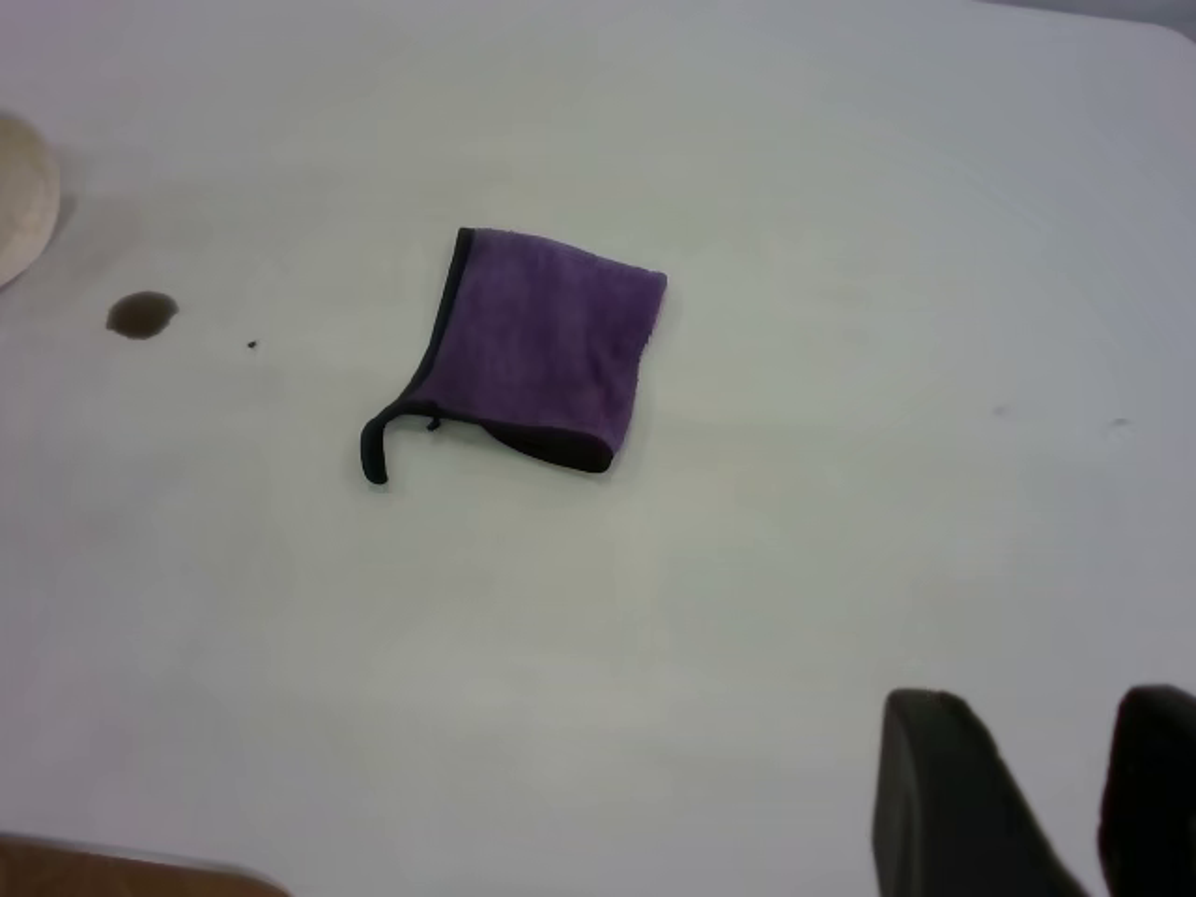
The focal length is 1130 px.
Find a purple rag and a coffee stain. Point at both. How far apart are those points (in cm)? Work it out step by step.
Purple rag: pixel (542, 354), depth ≈ 56.6 cm
Coffee stain: pixel (144, 314), depth ≈ 58.0 cm
Difference in the image plane ≈ 20.3 cm
Depth difference = 58.0 − 56.6 = 1.4 cm
Total distance = √(difference in the image plane² + depth difference²) = √(20.3² + 1.4²) = 20.3 cm
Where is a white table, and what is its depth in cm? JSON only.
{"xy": [841, 559], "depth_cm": 52.3}
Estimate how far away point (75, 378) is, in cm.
55.8
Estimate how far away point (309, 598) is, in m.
0.504
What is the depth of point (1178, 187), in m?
0.653
